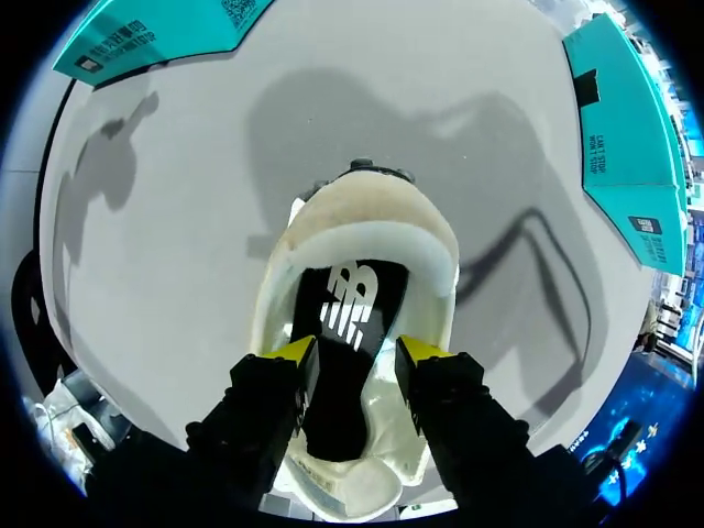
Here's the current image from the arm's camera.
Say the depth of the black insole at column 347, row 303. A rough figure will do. The camera is separated from the black insole at column 347, row 303 by 12 centimetres.
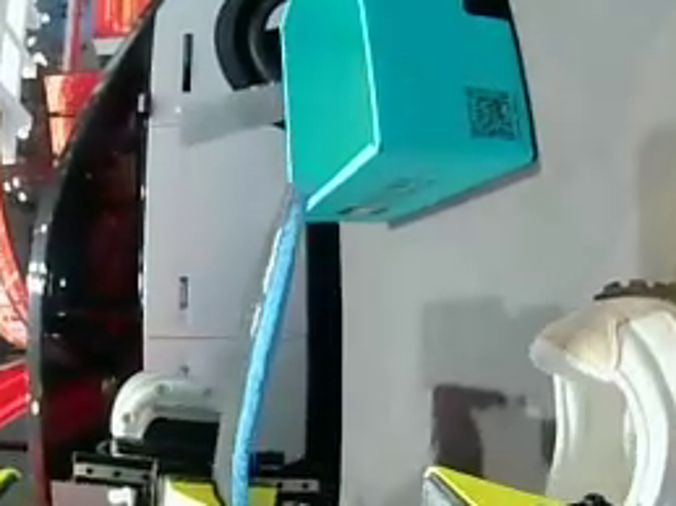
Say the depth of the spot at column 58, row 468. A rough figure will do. The camera is separated from the spot at column 58, row 468 by 247 centimetres.
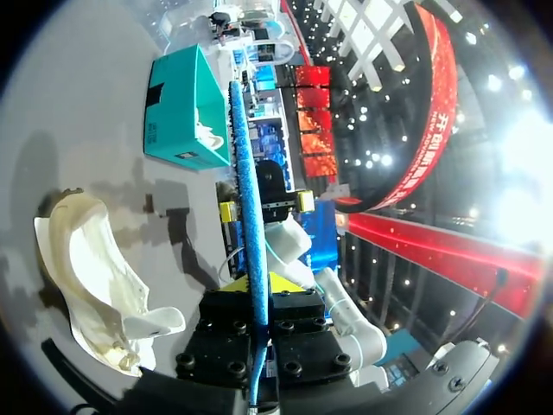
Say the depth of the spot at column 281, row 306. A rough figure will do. The camera is separated from the spot at column 281, row 306 by 7 centimetres.
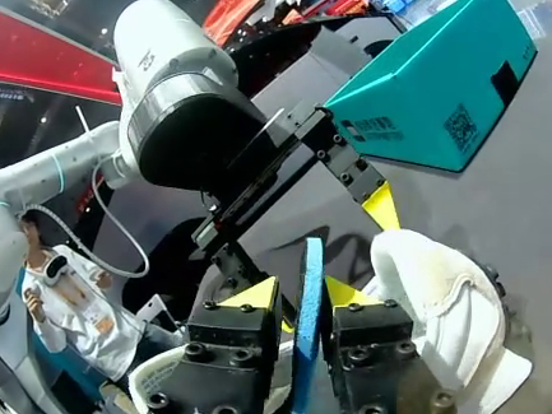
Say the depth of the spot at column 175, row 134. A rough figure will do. The camera is separated from the spot at column 175, row 134 by 13 centimetres.
